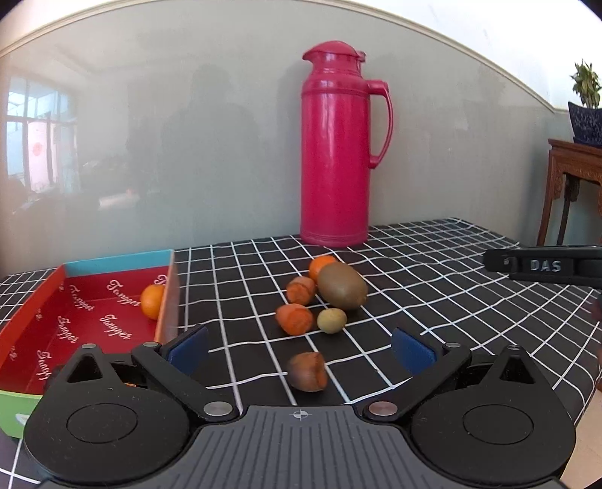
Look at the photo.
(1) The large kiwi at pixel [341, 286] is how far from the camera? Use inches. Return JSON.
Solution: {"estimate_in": 11.4}
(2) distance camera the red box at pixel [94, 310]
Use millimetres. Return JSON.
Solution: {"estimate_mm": 275}
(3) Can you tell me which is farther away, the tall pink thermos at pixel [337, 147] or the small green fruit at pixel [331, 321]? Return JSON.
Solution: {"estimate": "tall pink thermos"}
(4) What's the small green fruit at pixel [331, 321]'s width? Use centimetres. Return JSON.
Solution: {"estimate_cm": 2.8}
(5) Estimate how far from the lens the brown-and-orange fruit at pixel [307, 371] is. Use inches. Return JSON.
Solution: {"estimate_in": 7.1}
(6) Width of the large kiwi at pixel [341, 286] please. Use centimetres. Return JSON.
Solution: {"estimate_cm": 5.8}
